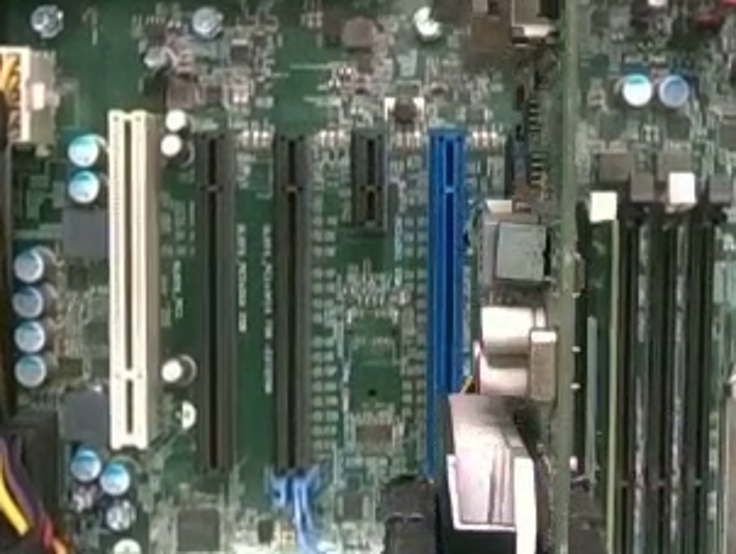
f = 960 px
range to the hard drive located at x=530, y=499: Hard drive not visible.
